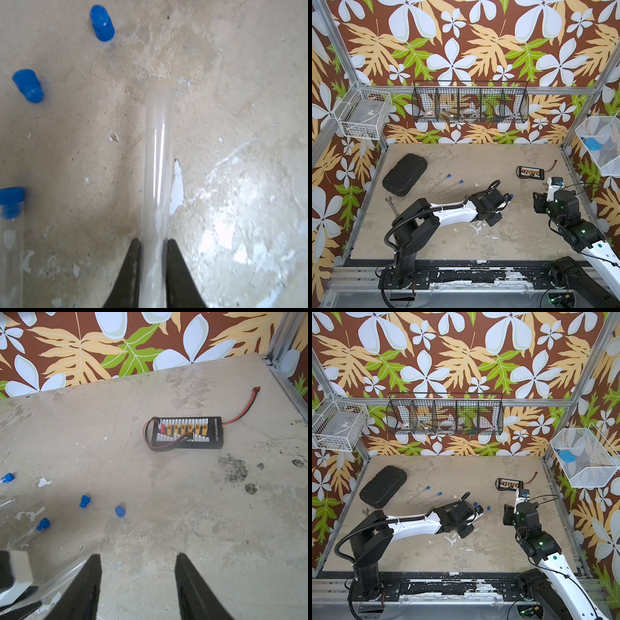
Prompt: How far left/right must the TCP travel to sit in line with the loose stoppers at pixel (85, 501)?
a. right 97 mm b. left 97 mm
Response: b

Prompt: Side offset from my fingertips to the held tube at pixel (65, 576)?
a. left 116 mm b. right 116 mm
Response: a

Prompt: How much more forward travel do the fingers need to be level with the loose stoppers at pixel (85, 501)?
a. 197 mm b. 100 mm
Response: a

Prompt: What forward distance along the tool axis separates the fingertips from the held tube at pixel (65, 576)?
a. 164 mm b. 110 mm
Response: b

